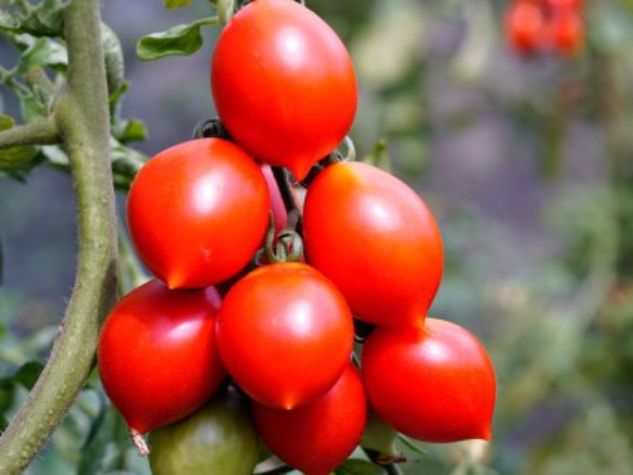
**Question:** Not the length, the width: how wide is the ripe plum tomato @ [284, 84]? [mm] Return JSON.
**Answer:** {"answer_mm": 39}

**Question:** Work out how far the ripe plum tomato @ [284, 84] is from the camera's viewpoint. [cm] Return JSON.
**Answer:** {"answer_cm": 45.1}

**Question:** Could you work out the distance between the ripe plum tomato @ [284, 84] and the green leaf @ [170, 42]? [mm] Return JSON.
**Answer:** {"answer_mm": 42}

